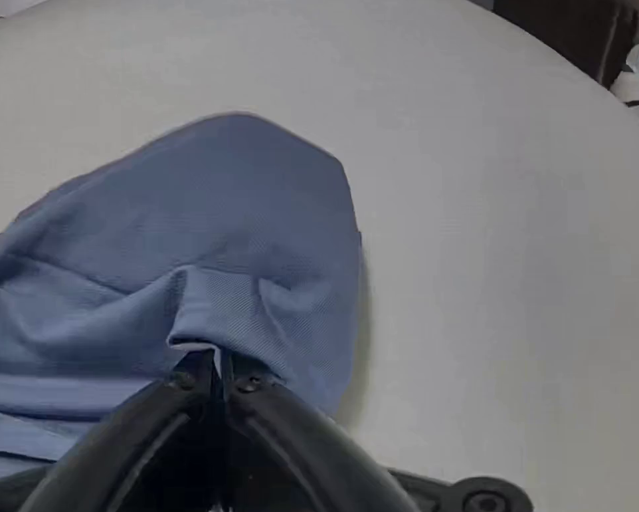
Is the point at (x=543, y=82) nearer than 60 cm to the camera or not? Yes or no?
yes
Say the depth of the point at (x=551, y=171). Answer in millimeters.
about 239 mm
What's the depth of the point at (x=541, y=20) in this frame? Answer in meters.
about 1.140 m
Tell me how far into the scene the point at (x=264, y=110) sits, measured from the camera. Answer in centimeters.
about 27.6 cm
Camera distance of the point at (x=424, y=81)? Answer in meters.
about 0.305 m
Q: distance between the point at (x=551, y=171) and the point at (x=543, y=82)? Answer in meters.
about 0.147 m
